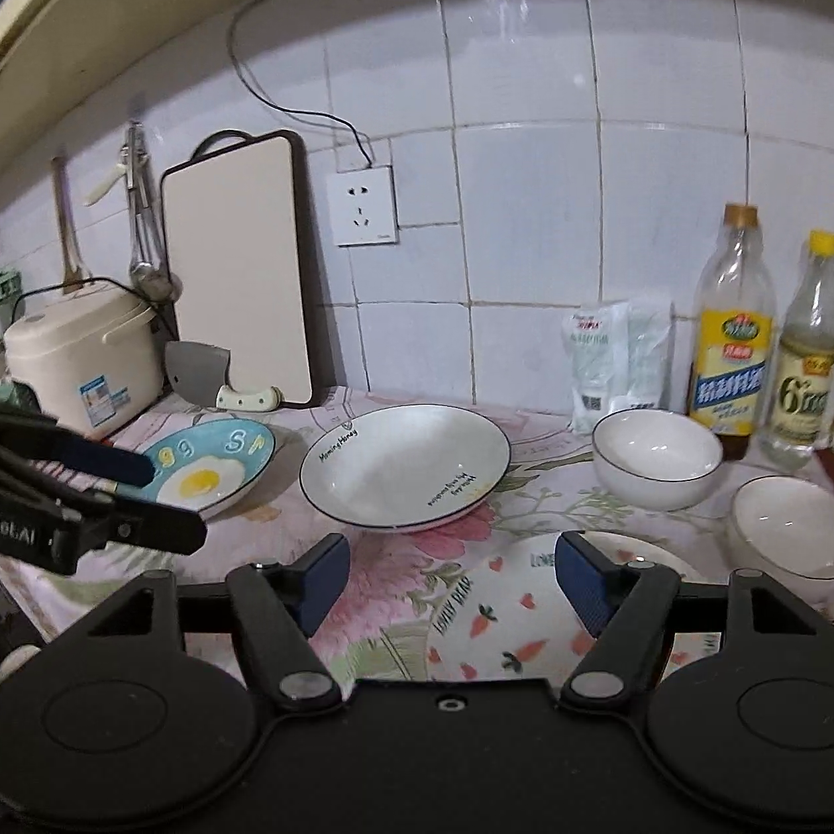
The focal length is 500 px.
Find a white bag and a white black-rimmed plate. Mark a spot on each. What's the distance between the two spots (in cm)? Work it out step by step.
White bag: at (617, 364), depth: about 48.5 cm
White black-rimmed plate: at (405, 467), depth: about 49.4 cm
Offset in the image plane: about 24.1 cm
Depth offset = 49.4 - 48.5 = 0.9 cm
Distance = sqrt(offset in the image plane^2 + depth offset^2) = sqrt(24.1^2 + 0.9^2) = 24.1 cm
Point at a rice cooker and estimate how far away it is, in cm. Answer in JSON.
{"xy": [81, 364], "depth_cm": 55.3}
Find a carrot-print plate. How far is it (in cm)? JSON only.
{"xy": [511, 623], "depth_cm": 32.2}
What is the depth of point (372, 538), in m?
0.418
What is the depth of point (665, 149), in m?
0.389
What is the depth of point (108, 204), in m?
0.660
